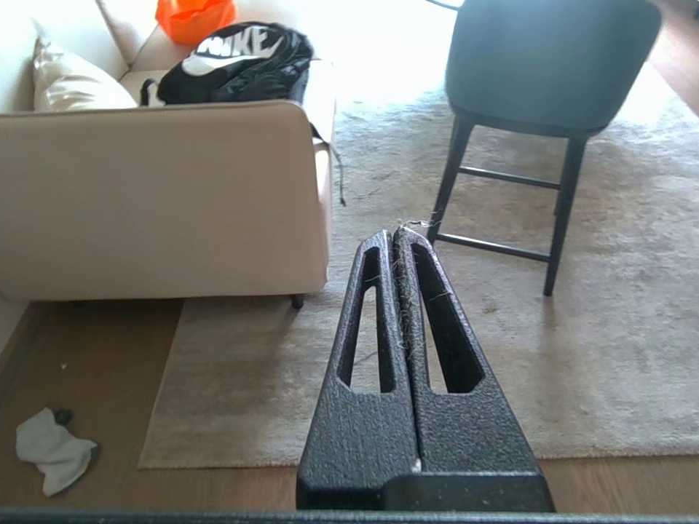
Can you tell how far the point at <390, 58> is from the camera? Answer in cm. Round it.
~235 cm.
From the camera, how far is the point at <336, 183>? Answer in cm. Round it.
~171 cm.
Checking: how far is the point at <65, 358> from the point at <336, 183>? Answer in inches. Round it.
~40 in.
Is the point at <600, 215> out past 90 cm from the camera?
Yes.
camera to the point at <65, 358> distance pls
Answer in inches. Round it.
~50 in.
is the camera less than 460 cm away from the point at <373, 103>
Yes.
